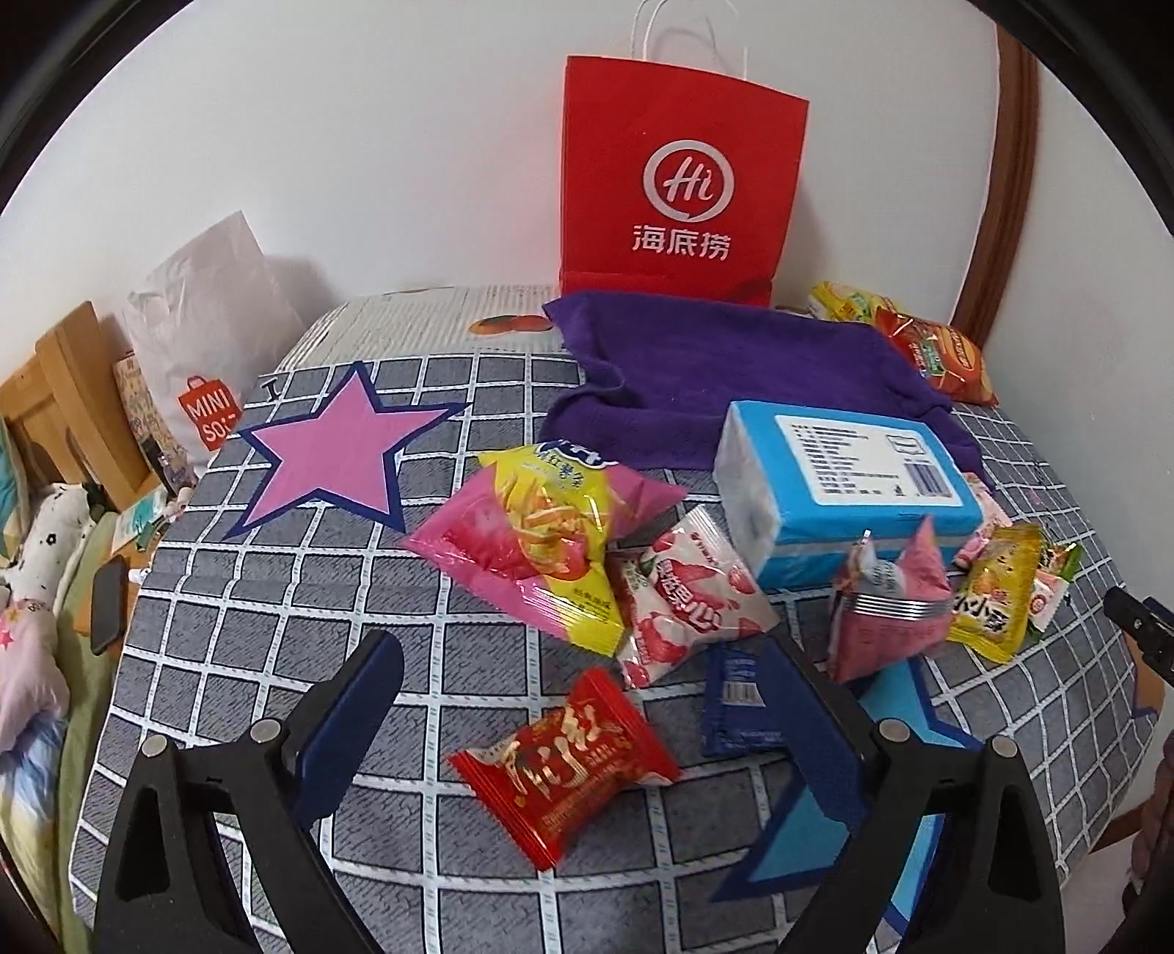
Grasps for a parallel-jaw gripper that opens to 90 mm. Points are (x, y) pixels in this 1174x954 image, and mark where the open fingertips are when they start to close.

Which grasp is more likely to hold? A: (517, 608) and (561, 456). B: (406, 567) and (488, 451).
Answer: A

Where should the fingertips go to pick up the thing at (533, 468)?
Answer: [[451, 487], [628, 561]]

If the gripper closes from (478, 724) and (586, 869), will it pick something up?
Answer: Yes

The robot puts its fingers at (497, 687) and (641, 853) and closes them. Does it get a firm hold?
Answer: Yes

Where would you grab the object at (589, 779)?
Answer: [[469, 831], [660, 702]]

